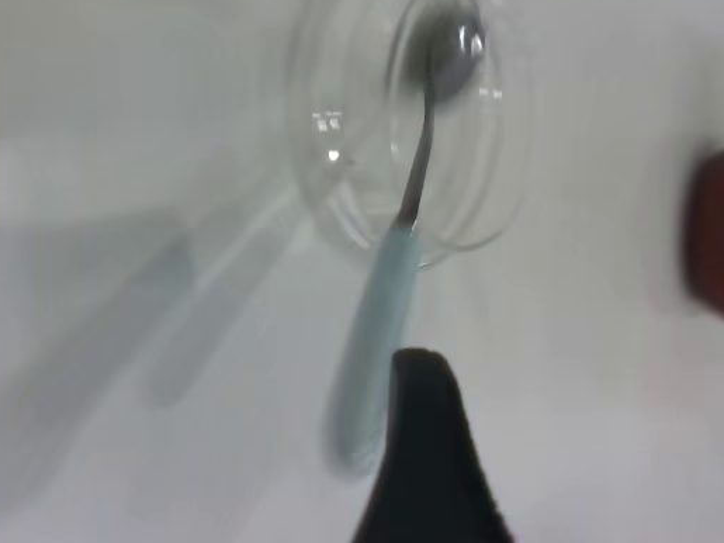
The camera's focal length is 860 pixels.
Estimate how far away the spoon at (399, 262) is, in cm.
25.1
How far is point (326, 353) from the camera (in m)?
0.229
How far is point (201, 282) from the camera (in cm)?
19.4
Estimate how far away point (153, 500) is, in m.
0.191
